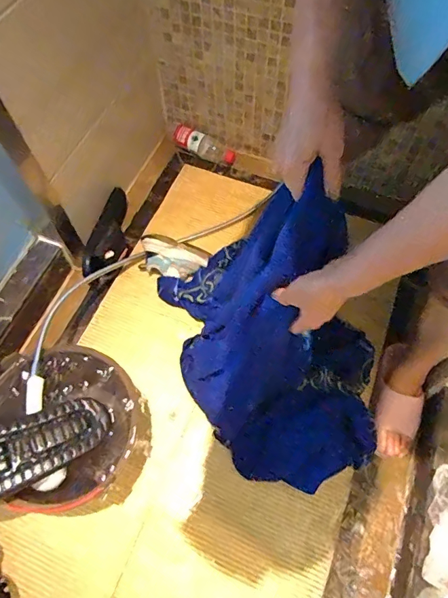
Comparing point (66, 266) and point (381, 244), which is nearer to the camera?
point (381, 244)

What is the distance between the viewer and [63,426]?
0.672m

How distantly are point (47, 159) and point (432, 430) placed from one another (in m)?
0.969

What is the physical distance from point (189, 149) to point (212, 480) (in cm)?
88.0

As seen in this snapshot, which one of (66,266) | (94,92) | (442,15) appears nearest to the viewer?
(442,15)

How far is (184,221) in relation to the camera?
109.3 cm

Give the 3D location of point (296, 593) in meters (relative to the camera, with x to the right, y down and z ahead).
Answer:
(0.129, 0.519, 0.730)

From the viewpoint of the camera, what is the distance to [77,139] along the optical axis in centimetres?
90.8

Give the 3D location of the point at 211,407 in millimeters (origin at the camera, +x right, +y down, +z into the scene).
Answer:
(-24, 210, 803)

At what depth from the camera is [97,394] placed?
28.61 inches

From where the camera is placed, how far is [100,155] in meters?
1.011

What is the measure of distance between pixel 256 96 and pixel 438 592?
1.075 meters

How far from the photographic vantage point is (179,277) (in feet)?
3.320

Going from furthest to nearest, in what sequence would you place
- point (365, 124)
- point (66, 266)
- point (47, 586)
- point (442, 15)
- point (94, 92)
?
point (66, 266), point (94, 92), point (47, 586), point (365, 124), point (442, 15)

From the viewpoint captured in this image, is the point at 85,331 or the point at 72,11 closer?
the point at 72,11

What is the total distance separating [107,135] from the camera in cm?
100.0

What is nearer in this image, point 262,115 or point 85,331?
point 85,331

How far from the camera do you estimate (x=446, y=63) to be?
376 millimetres

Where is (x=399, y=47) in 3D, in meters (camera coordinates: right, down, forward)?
(0.176, -0.251, 0.414)

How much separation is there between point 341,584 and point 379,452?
0.245 meters

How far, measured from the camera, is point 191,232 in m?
1.082

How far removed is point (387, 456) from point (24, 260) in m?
0.896

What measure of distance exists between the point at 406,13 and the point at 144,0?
2.371ft
